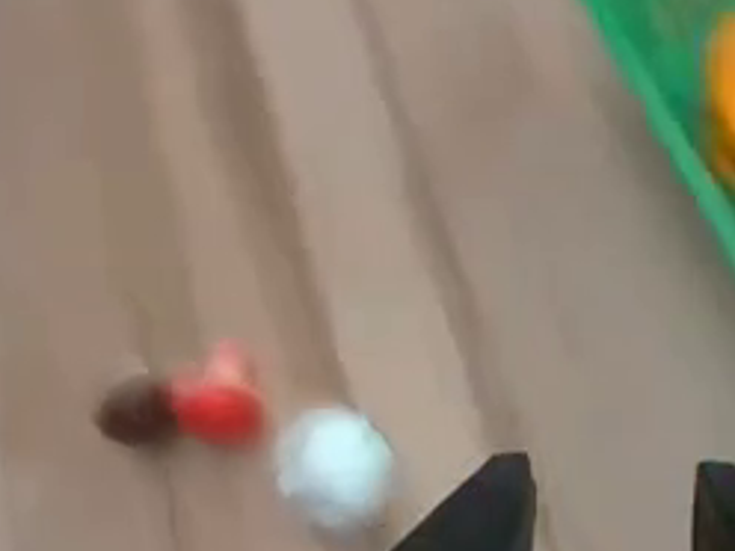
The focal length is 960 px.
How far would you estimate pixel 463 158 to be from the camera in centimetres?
32.0

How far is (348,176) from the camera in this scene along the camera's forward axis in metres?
0.34

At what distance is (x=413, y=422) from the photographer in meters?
0.30

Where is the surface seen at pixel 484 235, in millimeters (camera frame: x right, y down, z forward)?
(38, -13, 307)

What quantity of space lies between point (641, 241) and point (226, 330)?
0.14 meters

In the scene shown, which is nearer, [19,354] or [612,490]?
[612,490]

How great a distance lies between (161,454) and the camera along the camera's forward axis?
1.105 ft

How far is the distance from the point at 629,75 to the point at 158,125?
0.21m

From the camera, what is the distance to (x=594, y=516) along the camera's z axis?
26.1 centimetres

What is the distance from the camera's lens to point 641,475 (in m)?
0.26

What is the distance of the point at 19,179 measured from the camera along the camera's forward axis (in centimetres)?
41.2

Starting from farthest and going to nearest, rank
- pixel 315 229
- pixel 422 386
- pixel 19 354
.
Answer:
pixel 19 354 > pixel 315 229 > pixel 422 386

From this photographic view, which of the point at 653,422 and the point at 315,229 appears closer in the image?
the point at 653,422

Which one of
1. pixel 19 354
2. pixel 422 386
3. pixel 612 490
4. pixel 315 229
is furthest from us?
pixel 19 354

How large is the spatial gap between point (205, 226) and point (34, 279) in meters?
0.08

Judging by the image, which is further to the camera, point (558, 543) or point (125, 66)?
point (125, 66)

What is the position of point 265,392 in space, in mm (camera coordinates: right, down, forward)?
(-32, 39, 326)

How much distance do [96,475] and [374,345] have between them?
4.35 inches

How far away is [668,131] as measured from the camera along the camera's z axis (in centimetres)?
22.8

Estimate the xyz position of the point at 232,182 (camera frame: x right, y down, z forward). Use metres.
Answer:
(-0.046, -0.033, 0.362)

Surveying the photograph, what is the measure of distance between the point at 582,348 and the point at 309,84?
14.7 cm

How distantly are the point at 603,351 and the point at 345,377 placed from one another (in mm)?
85

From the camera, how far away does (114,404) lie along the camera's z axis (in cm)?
32.4
